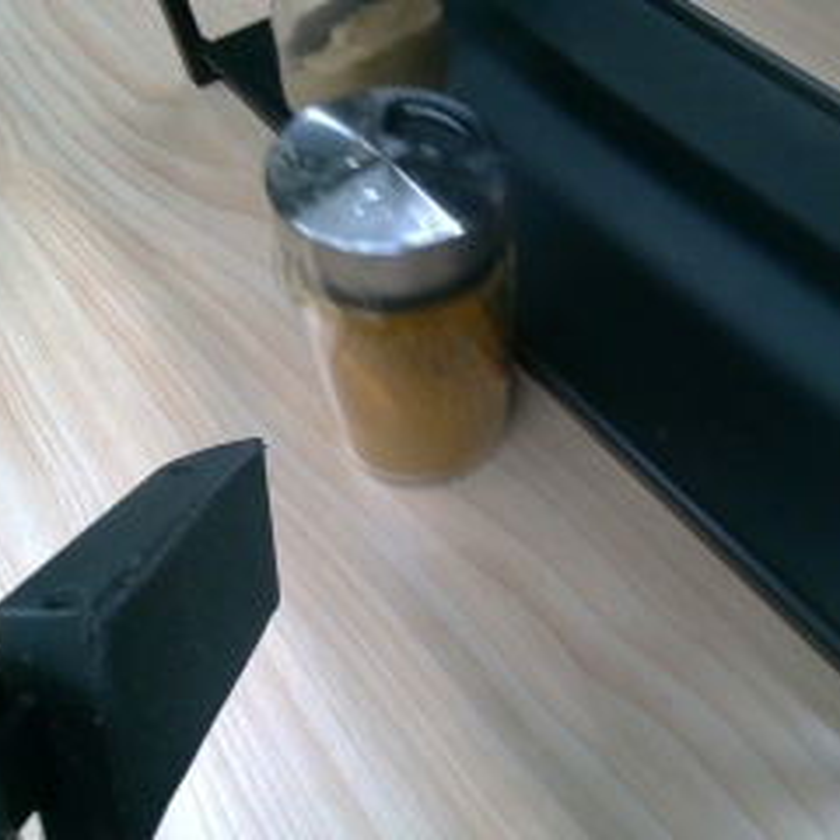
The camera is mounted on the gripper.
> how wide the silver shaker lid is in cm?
5.2 centimetres.
